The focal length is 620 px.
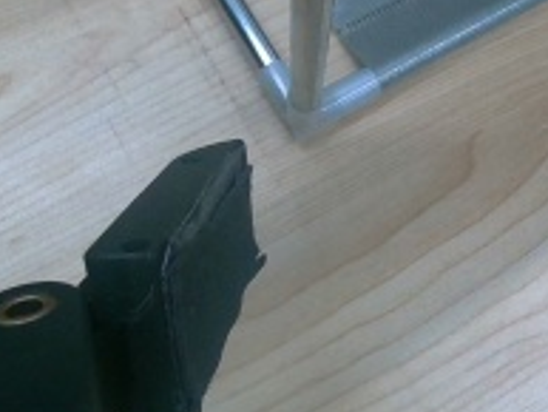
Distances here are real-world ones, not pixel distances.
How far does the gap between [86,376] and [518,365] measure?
0.559 feet

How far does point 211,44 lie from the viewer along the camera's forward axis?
22.6cm

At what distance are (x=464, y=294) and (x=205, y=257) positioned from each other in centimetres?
14.0

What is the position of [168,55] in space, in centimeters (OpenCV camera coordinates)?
(-3.5, -5.3, 22.6)

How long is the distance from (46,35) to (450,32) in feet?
0.47

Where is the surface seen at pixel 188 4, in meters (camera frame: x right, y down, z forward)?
(-0.029, -0.073, 0.230)

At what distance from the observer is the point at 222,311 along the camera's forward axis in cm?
9.7

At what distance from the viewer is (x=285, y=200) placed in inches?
8.42

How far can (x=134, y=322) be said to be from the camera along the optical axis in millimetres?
80

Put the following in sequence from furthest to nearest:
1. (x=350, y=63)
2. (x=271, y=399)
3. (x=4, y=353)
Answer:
(x=350, y=63)
(x=271, y=399)
(x=4, y=353)

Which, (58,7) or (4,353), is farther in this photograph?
(58,7)

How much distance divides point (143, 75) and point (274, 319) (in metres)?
0.10

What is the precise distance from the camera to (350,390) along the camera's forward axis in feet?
0.66

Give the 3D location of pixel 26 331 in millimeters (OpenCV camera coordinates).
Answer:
(-27, 14, 76)

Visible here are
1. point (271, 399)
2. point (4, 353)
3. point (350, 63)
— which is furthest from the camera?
point (350, 63)

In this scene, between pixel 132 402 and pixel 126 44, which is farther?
pixel 126 44

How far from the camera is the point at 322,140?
218mm

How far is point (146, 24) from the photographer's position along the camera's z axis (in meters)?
0.23

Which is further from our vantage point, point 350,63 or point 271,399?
point 350,63

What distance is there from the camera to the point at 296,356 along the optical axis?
20.3 cm

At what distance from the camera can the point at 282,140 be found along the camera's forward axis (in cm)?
21.8

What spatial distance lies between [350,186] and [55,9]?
0.393 ft

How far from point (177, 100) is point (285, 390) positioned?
0.344 feet
